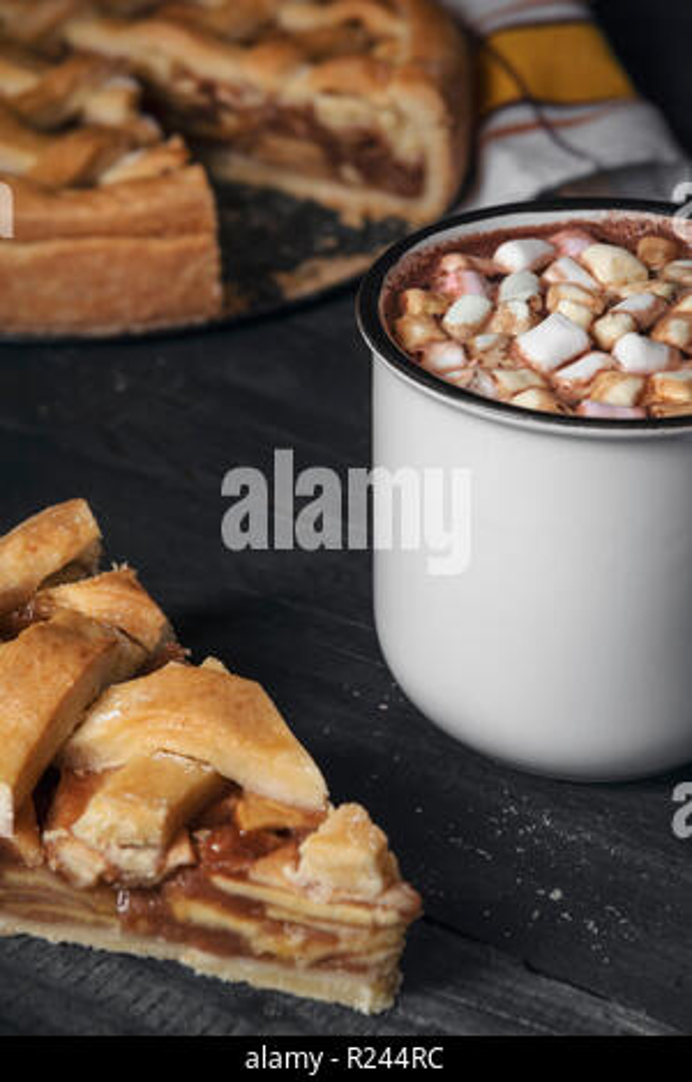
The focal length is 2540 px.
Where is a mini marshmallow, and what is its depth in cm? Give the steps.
Position in the image: (610, 411)
Edge pixels: (580, 409), (644, 414)
Size in pixels = √((644 - 580)² + (414 - 409)²) = 64 px
Real size ≈ 1.4 cm
Distance = focal length · real size / size in pixels = 2540 · 1.4 / 64 = 55.6 cm
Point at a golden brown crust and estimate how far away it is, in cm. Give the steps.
Position in the image: (199, 732)
Edge pixels: (93, 709), (314, 764)
Size in pixels = √((314 - 93)² + (764 - 709)²) = 228 px
Real size ≈ 5.2 cm
Distance = focal length · real size / size in pixels = 2540 · 5.2 / 228 = 57.9 cm
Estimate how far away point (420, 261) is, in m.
0.61
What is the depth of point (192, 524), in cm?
71.1
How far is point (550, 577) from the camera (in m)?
0.57
